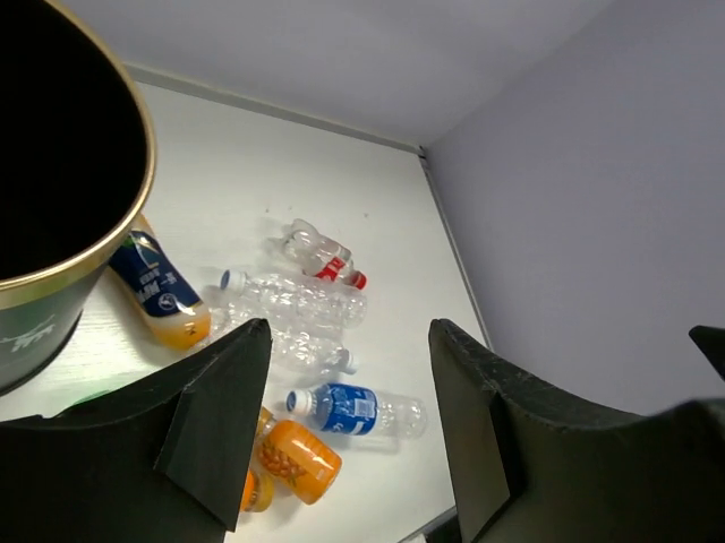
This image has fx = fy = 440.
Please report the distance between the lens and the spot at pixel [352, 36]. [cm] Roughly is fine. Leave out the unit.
70
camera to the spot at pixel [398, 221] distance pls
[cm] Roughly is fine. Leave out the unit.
88
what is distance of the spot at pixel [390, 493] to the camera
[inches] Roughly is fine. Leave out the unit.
24
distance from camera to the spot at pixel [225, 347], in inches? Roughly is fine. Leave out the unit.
4
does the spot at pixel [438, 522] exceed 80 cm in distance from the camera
Nope
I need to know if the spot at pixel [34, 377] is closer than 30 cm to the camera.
Nope
